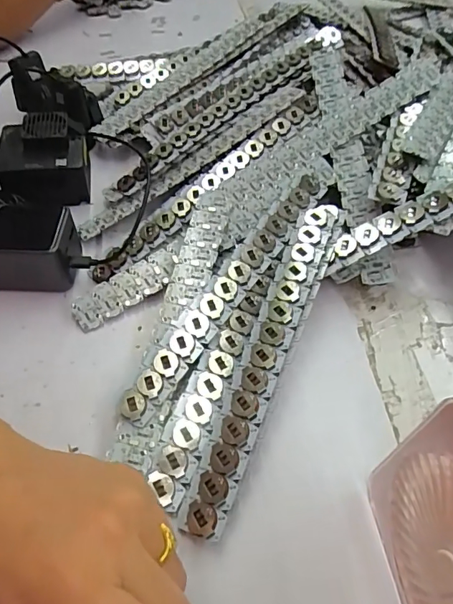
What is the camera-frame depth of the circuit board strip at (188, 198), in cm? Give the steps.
Edge pixels: (90, 277), (314, 91)
Real size across the view ≈ 25.7 cm
Size in the image = √((314 - 90)² + (277 - 91)²) = 291 px
Focal length ≈ 460 px
Distance = focal length · real size / size in the image = 460 · 25.7 / 291 = 40.6 cm
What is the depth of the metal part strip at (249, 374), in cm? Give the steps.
Edge pixels: (323, 205), (192, 535)
Real size across the view ≈ 24.5 cm
Size in the image = √((323 - 192)² + (535 - 205)²) = 355 px
Distance = focal length · real size / size in the image = 460 · 24.5 / 355 = 31.7 cm
